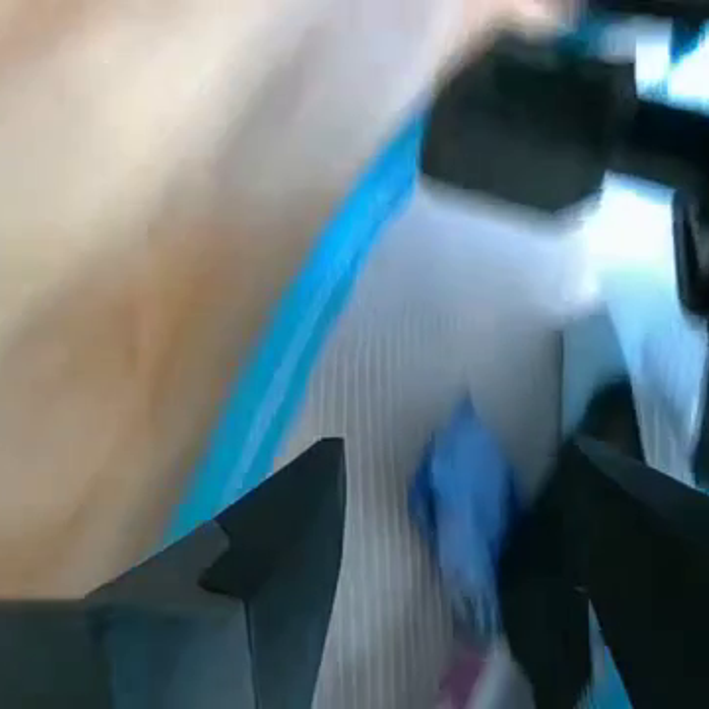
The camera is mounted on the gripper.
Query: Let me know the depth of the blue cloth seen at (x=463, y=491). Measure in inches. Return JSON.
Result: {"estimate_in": 6.4}
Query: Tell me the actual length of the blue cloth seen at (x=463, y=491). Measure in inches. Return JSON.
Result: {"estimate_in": 1.9}
